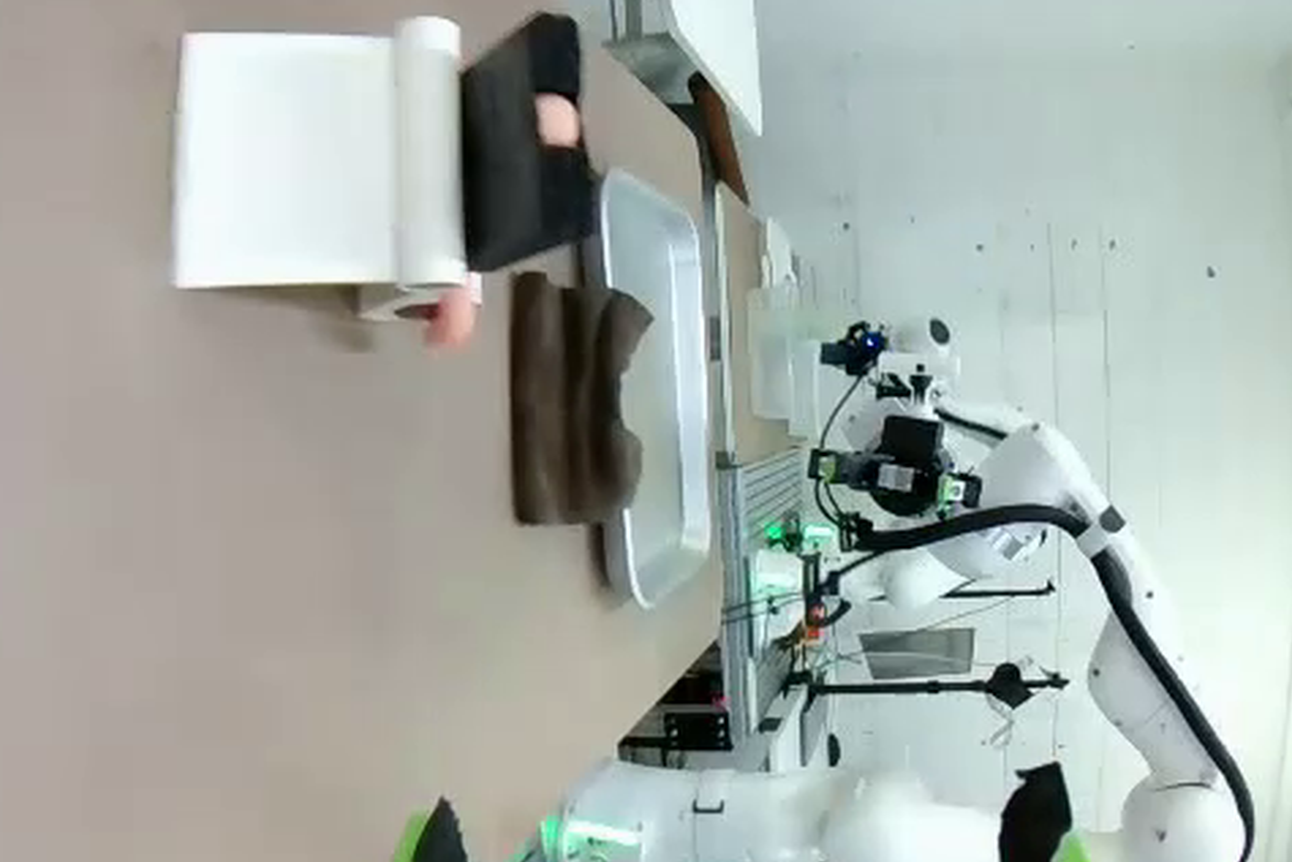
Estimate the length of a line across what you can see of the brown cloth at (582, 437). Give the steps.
Physical span ≈ 16.6 cm
Edge pixels: (582, 289), (582, 523)
Apparent span = 523 - 289 = 234 px
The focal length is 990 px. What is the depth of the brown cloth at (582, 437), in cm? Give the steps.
Depth = focal length × physical span / apparent span = 990 × 16.6 / 234 = 70.2 cm
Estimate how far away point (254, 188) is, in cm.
34.1
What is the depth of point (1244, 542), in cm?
344.7
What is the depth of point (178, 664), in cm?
33.2
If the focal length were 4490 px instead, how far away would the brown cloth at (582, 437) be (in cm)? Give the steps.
Depth = focal length × physical span / apparent span = 4490 × 16.6 / 234 = 318.5 cm
